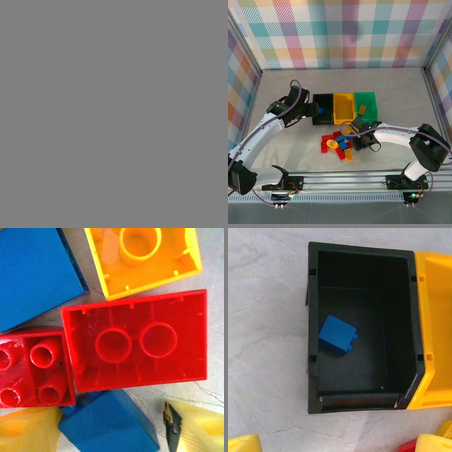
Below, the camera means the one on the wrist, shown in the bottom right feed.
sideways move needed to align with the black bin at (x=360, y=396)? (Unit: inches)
Probably 1.0 in to the right.
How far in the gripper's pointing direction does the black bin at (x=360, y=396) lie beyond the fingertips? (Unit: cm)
13.9 cm more.
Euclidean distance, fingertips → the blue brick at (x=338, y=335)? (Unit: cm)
Approximately 18.5 cm.
